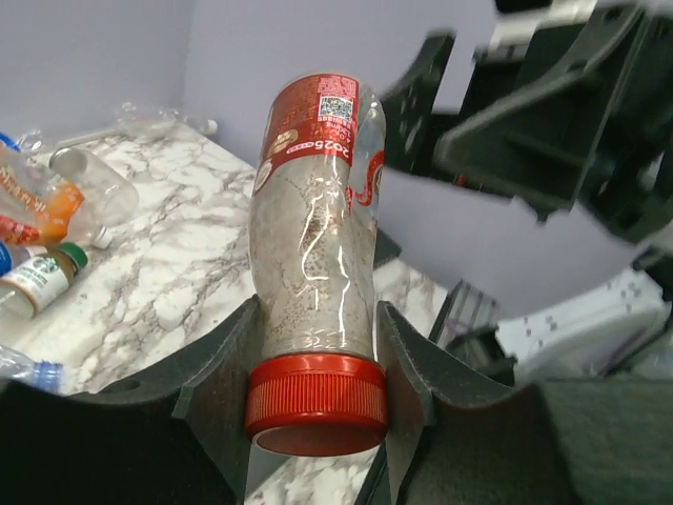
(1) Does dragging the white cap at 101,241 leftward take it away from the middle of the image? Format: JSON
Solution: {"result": "yes"}
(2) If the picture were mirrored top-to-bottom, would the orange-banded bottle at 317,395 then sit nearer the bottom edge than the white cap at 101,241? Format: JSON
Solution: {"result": "no"}
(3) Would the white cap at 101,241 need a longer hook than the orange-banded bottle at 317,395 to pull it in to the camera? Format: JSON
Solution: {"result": "yes"}
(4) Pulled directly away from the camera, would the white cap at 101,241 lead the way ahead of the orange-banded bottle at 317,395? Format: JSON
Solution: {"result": "yes"}
